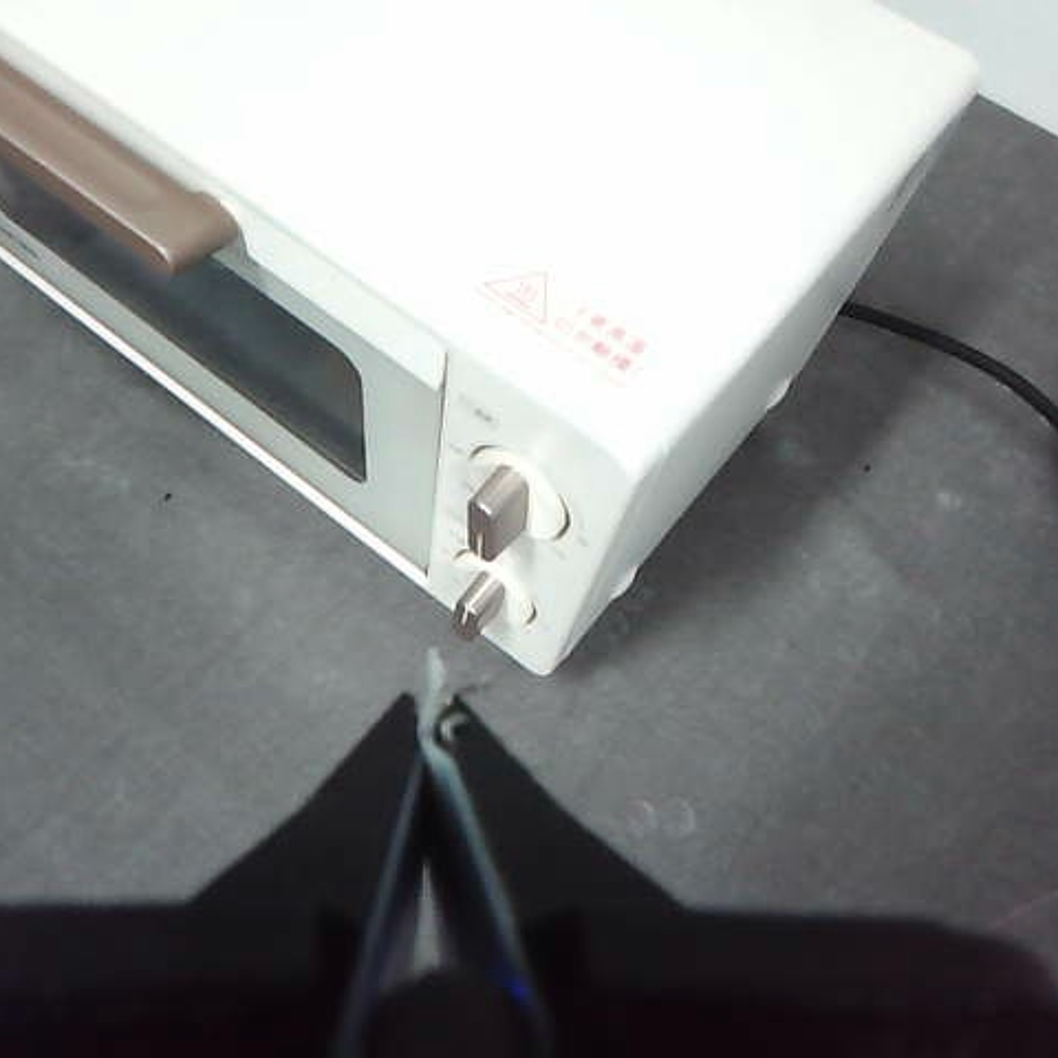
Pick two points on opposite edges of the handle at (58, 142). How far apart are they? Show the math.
Real size ≈ 2.4 cm
Edges: (33, 177), (78, 115)
Size in the image = √((78 − 33)² + (177 − 115)²) = 77 px
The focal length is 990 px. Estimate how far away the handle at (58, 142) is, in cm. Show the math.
Depth = focal length × real size / size in the image = 990 × 2.4 / 77 = 30.9 cm
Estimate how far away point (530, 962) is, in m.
0.072
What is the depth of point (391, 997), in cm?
9.6
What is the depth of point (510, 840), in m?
0.090
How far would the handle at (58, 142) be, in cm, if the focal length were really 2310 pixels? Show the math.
Depth = focal length × real size / size in the image = 2310 × 2.4 / 77 = 72.0 cm
